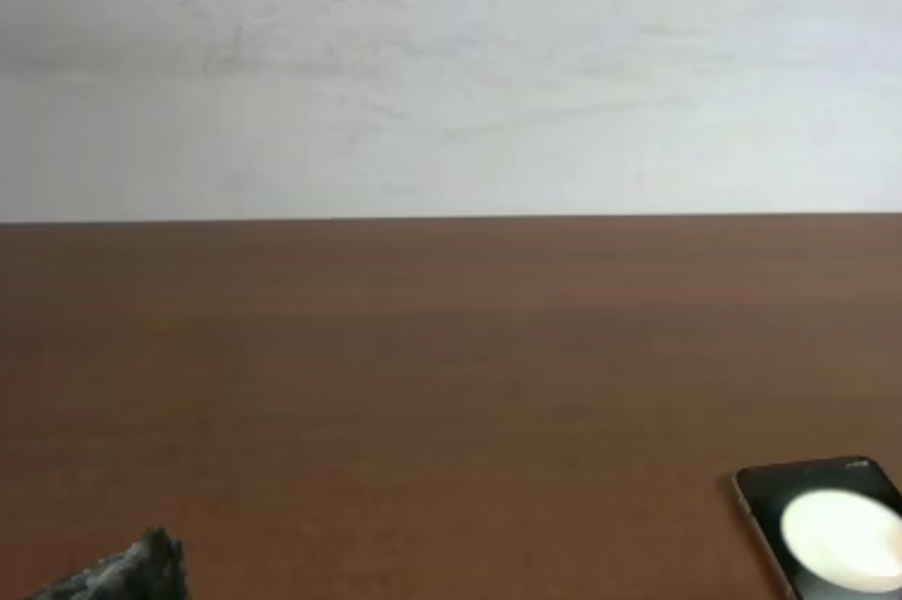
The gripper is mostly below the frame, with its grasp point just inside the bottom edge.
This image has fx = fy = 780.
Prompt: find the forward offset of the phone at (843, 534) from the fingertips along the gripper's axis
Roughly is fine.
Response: Around 18 centimeters.

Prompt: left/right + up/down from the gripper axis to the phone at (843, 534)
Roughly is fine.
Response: Right 12 centimeters, down 15 centimeters.

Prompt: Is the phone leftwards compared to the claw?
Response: No.

